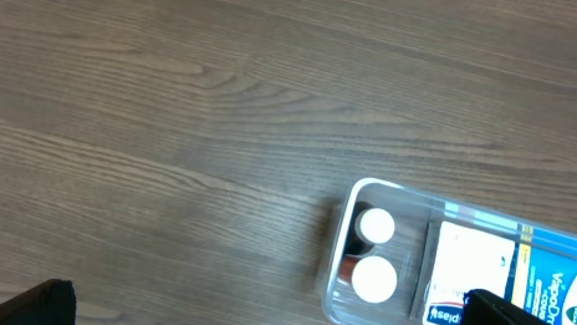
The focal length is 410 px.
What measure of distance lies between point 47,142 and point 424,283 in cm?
43.5

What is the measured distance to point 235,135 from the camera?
46.0cm

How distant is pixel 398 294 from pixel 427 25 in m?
0.33

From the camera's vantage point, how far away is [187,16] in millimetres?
478

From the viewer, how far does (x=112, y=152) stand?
438 mm

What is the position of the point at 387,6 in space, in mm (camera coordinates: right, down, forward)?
(125, -197, 517)

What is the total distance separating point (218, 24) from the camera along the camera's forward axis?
48.2 centimetres

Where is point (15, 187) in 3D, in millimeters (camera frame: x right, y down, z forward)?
(-294, 27, 417)

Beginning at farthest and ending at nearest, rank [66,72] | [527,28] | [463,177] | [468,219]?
[527,28]
[463,177]
[66,72]
[468,219]

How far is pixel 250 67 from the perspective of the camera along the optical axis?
0.48 metres

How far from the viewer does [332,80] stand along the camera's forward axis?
1.603 feet

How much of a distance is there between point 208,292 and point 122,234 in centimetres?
11.0

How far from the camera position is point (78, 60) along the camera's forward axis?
17.76 inches

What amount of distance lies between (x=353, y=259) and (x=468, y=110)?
0.27 meters

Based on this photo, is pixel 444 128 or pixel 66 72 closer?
pixel 66 72

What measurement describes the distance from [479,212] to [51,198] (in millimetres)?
434

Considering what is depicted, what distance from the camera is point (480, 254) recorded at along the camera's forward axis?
1.404 feet

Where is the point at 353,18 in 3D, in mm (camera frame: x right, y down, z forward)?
(81, -180, 508)

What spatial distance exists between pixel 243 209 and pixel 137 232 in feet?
0.38

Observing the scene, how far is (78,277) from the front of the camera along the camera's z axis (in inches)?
16.15

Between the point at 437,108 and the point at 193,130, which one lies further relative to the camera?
the point at 437,108

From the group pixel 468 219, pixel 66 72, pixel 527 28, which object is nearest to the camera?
pixel 468 219

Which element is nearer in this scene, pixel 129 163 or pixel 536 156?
pixel 129 163
